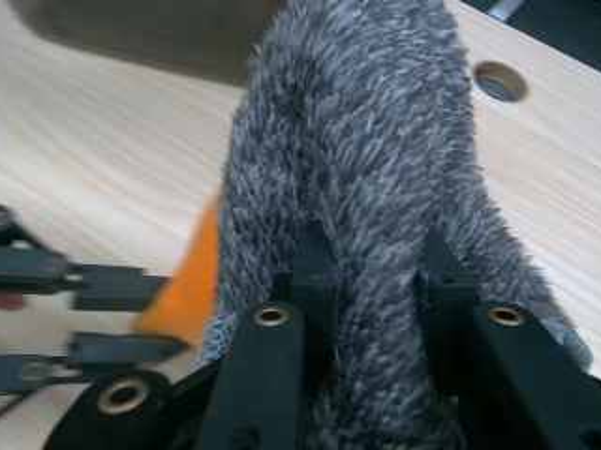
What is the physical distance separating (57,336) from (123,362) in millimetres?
100

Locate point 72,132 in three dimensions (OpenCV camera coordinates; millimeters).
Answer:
(-139, -57, 259)

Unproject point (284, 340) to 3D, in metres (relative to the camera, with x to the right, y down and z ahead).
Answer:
(-0.002, 0.018, 0.064)

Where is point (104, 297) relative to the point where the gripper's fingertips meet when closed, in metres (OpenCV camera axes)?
(-0.086, 0.019, 0.038)

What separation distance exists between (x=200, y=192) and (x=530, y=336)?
0.692 feet

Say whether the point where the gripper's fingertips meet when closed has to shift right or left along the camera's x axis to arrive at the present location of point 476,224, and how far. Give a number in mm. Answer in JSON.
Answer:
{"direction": "right", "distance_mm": 24}

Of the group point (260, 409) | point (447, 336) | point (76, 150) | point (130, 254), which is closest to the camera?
point (260, 409)

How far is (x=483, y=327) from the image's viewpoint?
0.212 feet

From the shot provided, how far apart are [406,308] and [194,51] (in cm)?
28.1

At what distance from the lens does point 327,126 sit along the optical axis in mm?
85

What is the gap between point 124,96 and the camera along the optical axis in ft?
0.912

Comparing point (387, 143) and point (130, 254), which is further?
point (130, 254)

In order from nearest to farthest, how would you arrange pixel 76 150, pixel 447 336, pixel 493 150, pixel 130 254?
pixel 447 336 < pixel 130 254 < pixel 76 150 < pixel 493 150

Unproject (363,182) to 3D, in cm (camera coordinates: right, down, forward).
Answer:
(1.3, -0.8, 8.1)

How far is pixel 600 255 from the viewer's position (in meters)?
0.254

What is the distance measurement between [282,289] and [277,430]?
3.7 centimetres

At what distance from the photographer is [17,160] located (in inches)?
9.66

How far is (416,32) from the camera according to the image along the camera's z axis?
0.280ft

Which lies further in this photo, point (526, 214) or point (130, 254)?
point (526, 214)

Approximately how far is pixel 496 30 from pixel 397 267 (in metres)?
0.387

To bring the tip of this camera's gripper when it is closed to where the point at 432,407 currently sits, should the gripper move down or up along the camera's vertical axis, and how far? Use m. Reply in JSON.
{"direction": "down", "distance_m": 0.027}

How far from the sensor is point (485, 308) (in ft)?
0.229

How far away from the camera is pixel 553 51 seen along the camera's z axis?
36.5 cm

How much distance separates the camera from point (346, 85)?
8.4 centimetres

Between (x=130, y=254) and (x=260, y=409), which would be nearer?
(x=260, y=409)

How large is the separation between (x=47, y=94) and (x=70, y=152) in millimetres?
52

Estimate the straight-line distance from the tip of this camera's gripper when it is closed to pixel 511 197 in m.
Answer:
0.205
